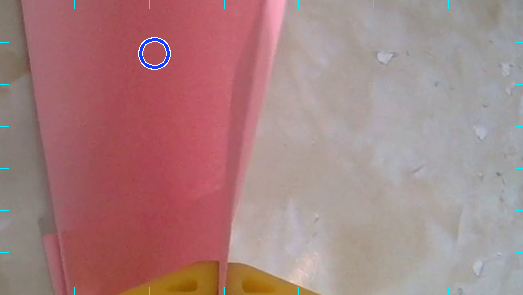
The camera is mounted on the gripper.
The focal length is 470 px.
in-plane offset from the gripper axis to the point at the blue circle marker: Left 0.7 inches; up 1.2 inches.
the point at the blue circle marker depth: 5.0 inches.
